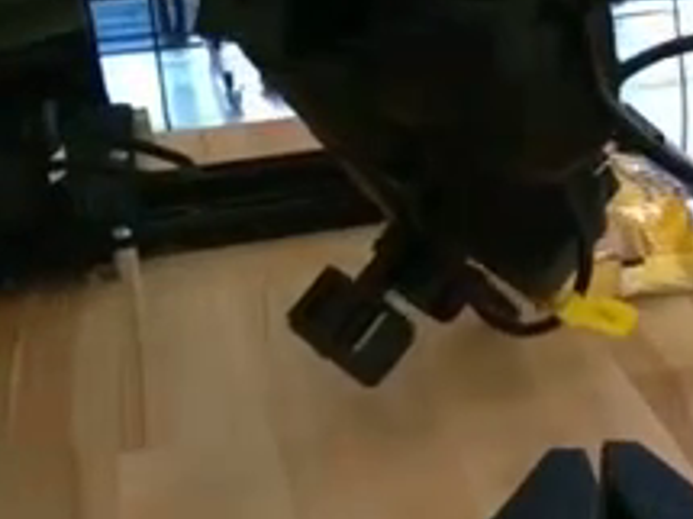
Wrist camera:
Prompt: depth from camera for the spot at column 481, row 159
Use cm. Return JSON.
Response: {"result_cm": 34.7}

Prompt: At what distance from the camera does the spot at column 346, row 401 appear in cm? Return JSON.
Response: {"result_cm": 46.6}

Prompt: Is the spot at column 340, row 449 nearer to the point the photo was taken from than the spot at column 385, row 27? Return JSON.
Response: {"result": false}

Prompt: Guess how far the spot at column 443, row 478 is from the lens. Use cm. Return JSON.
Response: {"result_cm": 41.4}

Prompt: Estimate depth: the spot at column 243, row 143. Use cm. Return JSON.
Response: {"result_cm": 70.6}

